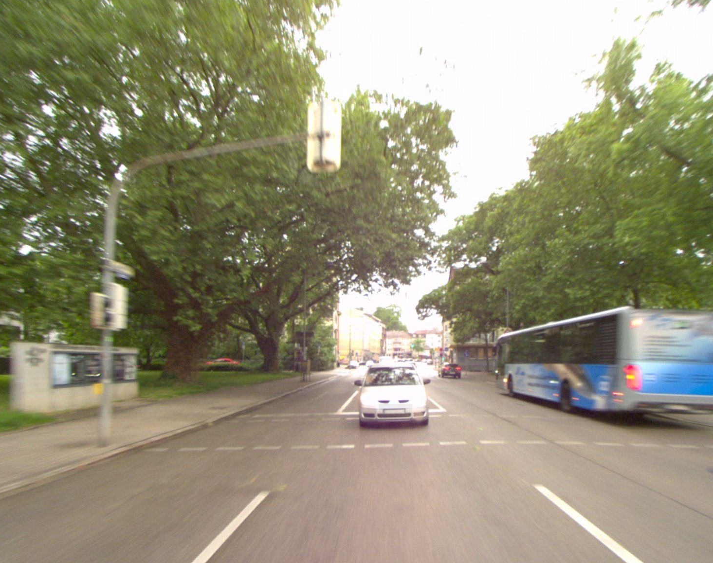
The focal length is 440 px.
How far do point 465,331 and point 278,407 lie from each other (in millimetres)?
43388

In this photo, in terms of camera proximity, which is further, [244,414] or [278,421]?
[244,414]

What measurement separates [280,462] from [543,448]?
480cm

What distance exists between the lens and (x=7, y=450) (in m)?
8.17

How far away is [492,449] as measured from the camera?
7.58m

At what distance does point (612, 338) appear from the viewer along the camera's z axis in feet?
34.7

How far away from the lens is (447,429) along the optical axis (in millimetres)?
9968

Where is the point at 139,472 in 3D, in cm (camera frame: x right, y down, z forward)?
(-346, 305, 683)

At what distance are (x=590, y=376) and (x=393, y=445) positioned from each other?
257 inches

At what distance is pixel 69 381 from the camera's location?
12488mm

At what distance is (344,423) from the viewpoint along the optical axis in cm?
1171

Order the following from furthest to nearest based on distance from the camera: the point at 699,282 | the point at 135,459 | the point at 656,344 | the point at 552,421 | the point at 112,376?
the point at 699,282 > the point at 112,376 > the point at 552,421 > the point at 656,344 > the point at 135,459

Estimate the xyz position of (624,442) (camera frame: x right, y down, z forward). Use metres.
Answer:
(5.61, 3.32, 8.49)

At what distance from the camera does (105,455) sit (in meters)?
7.94

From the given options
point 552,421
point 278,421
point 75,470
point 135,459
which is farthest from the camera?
point 278,421

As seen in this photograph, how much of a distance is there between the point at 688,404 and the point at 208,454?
1027cm

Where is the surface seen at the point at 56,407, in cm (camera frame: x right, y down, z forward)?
(-796, 340, 1182)

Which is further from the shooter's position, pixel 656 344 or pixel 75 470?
pixel 656 344

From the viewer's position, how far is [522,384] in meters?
17.1

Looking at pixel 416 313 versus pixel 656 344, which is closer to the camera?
pixel 656 344

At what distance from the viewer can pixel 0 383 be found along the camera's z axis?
23.5 m

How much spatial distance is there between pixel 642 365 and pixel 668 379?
660 millimetres

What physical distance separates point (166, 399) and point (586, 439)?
1401cm
